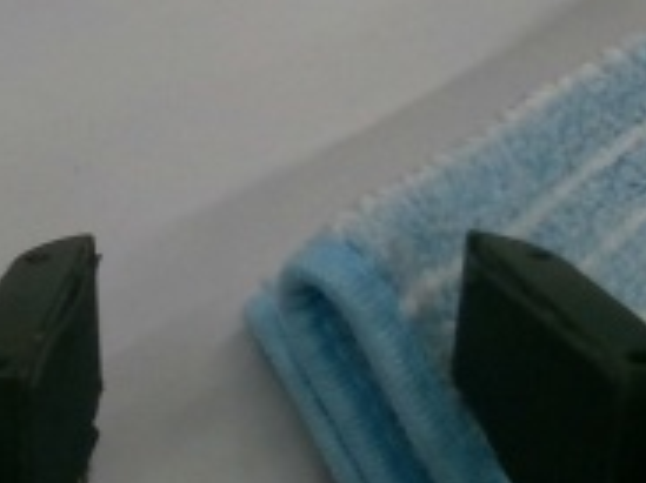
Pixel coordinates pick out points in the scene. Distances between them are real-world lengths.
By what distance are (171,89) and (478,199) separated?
0.07 meters

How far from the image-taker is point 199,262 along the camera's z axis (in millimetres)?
145

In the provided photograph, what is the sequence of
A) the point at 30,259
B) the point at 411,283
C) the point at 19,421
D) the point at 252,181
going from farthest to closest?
the point at 252,181
the point at 411,283
the point at 30,259
the point at 19,421

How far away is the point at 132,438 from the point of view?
12.8cm

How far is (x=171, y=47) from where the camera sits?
165mm

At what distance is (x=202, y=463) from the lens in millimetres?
129

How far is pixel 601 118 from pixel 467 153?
0.087 ft

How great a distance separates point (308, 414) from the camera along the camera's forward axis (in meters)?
0.13

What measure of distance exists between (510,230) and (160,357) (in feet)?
0.21

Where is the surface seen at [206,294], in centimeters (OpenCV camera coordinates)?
(-2.2, 1.0, 14.3)

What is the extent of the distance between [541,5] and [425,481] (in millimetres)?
126

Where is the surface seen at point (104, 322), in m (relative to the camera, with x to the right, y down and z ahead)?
(-0.040, 0.015, 0.135)

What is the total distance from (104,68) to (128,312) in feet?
0.18

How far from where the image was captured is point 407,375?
0.371 ft

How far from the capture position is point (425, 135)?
0.17m

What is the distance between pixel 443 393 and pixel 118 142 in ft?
0.27

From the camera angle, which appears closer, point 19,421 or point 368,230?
point 19,421

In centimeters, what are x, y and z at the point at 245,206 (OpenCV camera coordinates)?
(-1.6, -0.7, 15.3)

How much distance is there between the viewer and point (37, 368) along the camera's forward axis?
69 mm

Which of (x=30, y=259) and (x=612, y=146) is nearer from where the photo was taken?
(x=30, y=259)

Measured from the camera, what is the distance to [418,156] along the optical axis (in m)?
0.17

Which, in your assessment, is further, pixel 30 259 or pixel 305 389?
pixel 305 389

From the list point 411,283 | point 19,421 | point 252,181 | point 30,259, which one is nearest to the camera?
point 19,421
